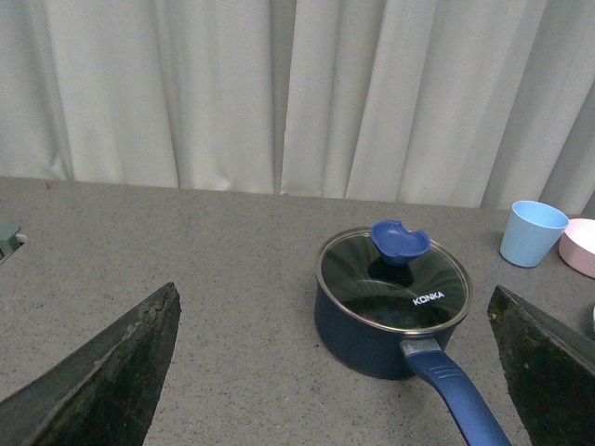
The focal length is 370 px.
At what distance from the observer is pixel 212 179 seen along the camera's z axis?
0.715 metres

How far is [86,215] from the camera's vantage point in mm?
623

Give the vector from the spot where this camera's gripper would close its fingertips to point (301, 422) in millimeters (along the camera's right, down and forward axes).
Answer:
(-6, 164, 247)

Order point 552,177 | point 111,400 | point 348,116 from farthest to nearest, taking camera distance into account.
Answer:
point 552,177, point 348,116, point 111,400

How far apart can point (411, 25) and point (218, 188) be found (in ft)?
1.406

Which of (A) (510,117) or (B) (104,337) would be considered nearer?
(B) (104,337)

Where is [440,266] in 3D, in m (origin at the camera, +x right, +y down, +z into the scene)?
(0.164, 0.043, 0.424)

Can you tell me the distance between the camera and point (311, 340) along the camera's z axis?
16.98 inches

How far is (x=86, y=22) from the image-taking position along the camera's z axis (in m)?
0.562

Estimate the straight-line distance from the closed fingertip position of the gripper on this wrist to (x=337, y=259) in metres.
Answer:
0.326

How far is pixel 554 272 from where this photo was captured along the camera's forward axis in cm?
57.2

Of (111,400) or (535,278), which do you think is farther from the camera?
(535,278)

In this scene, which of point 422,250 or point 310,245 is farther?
point 310,245

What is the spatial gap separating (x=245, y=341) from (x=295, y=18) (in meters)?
0.453

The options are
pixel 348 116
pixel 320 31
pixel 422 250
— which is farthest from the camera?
pixel 348 116

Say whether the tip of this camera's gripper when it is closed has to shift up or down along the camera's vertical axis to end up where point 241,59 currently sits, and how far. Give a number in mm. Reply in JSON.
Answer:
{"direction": "up", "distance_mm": 283}

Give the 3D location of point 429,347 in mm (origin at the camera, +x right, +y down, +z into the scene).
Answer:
(123, 109, 342)

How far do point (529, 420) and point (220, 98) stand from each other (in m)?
0.627

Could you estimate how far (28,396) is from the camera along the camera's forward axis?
62 millimetres

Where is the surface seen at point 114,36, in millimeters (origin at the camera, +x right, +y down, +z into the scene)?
(-283, -299, 570)

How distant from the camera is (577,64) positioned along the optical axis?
0.581 m

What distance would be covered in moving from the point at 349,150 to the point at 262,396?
0.456 meters

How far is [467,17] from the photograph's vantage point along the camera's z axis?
546 mm

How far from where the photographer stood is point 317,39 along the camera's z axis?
1.809ft

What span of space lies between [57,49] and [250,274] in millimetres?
476

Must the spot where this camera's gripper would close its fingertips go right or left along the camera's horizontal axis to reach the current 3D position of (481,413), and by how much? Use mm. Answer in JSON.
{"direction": "right", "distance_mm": 123}

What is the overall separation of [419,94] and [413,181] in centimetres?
16.1
